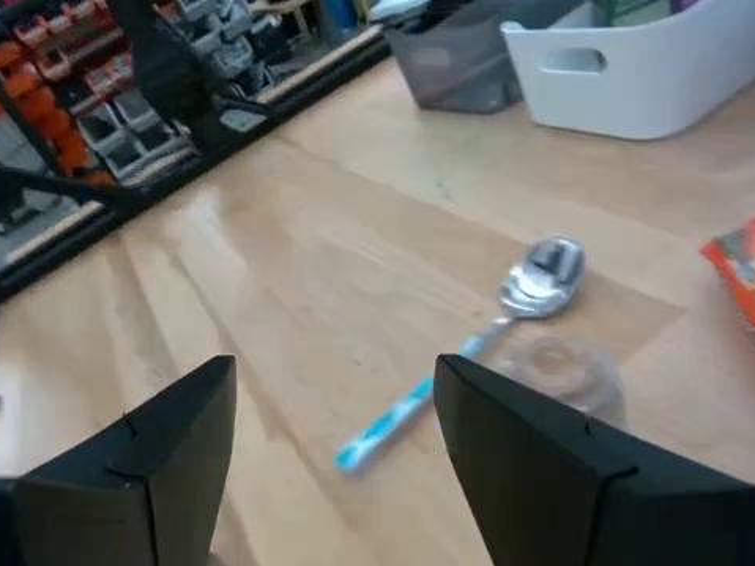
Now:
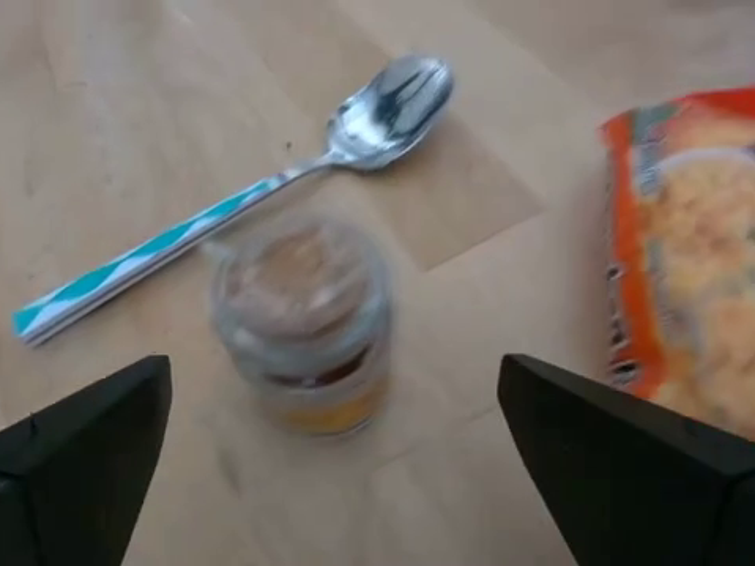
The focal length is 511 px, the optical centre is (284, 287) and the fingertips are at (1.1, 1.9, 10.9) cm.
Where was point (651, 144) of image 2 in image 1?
[739, 254]
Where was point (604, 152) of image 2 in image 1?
[710, 265]
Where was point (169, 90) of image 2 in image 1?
[372, 298]
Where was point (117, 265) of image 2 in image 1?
[394, 411]
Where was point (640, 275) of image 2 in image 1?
out of view
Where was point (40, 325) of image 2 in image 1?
[360, 457]
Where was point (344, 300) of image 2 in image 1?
[592, 372]
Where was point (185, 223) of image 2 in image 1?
[427, 377]
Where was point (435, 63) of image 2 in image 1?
[565, 240]
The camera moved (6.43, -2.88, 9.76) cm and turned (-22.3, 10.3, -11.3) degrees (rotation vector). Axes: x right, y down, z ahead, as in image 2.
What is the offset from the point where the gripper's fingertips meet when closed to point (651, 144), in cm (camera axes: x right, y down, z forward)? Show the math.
Match in image 1: (739, 254)
Lens distortion: small, but the point shifts too little to triangulate reliably
Depth by eye ≈ 14.0 cm
Right of the camera ≈ 10.2 cm
Down from the camera ≈ -4.0 cm
Offset = (right, down, depth) − fingertips = (10.2, -4.0, 14.0) − (1.1, 1.9, 10.9) = (9.1, -5.9, 3.1) cm
Between the fingers? no
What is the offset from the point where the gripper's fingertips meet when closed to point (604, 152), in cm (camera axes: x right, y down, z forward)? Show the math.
Match in image 1: (710, 265)
Lens distortion: small
Without the rotation = (710, 265) rotated by (22.3, -10.3, 11.3) degrees = (608, 143)
Shift in y = 143 − 152 = -9 px, too small to triangulate
Depth by eye ≈ 17.8 cm
Right of the camera ≈ 11.3 cm
Down from the camera ≈ -4.8 cm
Offset = (right, down, depth) − fingertips = (11.3, -4.8, 17.8) − (1.1, 1.9, 10.9) = (10.2, -6.7, 6.9) cm
Between the fingers? no
